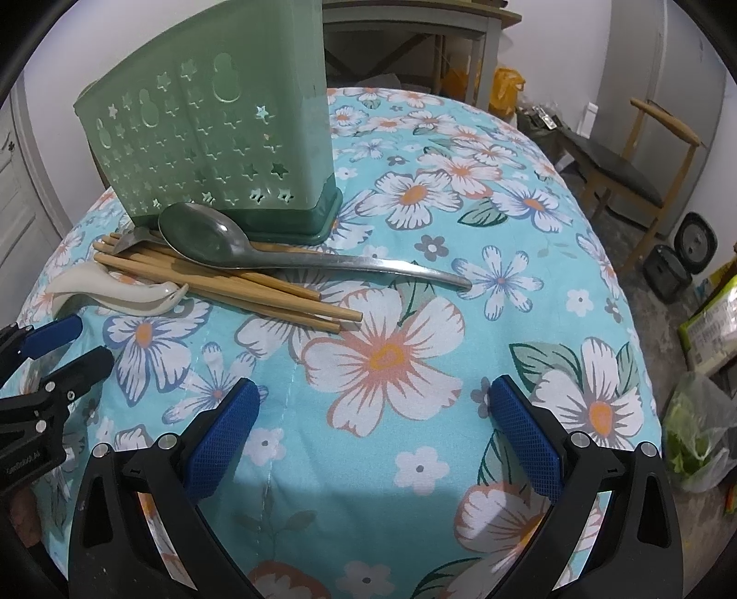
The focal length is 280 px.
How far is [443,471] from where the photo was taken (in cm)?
8.4

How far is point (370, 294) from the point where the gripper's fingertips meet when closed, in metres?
0.041

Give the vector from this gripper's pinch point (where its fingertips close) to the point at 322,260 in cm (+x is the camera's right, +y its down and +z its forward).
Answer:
(-2.8, -5.7, 0.9)

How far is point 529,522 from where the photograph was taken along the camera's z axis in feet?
0.225

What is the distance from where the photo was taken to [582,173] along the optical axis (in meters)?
1.318

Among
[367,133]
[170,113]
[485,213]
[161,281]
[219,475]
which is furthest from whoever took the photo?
[367,133]

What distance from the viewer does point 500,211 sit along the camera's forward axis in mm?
164

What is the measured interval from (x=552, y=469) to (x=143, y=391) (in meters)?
0.164

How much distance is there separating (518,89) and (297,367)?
5.387ft

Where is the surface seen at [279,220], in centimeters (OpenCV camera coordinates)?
(-5.5, -4.7, 15.0)

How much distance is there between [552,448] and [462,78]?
1595 millimetres

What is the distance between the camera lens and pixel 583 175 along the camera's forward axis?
1314 millimetres

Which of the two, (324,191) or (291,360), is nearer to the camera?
(291,360)

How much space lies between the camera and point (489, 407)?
0.326 ft

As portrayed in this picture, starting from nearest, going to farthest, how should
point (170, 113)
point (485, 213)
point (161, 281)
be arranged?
point (170, 113) < point (161, 281) < point (485, 213)

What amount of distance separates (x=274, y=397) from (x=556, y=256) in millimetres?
166

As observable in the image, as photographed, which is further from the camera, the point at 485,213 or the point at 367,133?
the point at 367,133

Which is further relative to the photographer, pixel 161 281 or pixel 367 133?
pixel 367 133

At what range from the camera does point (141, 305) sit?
0.397ft

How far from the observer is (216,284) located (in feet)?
0.414

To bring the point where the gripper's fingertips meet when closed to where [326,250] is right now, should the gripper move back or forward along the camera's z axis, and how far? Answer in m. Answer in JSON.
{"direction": "forward", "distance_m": 0.026}

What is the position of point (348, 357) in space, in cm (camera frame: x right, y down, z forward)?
(-1.1, 2.3, 11.4)

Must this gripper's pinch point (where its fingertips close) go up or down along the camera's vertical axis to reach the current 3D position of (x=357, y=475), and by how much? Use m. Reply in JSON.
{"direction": "down", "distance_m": 0.022}

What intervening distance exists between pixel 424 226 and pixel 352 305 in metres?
0.067

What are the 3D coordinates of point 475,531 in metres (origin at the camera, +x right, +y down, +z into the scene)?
(0.034, 0.079, 0.070)

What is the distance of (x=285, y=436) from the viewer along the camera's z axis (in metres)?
0.094

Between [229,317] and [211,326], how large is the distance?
0.011 meters
